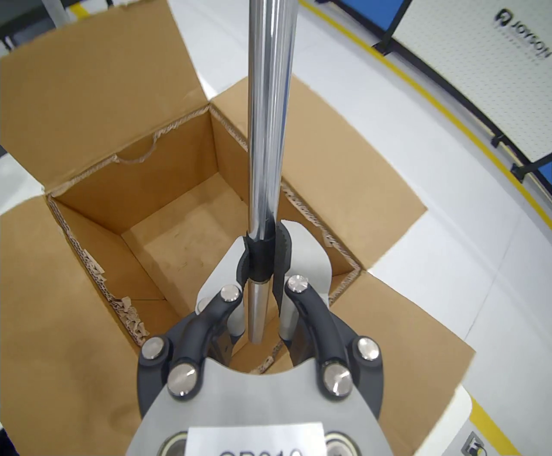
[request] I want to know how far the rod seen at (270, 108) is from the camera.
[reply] about 7 centimeters
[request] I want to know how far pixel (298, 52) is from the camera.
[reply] about 155 centimeters
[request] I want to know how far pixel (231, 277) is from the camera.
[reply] about 9 centimeters
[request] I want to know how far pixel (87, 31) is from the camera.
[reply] about 17 centimeters
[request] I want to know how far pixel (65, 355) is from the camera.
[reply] about 17 centimeters
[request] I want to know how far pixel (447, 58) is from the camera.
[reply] about 138 centimeters
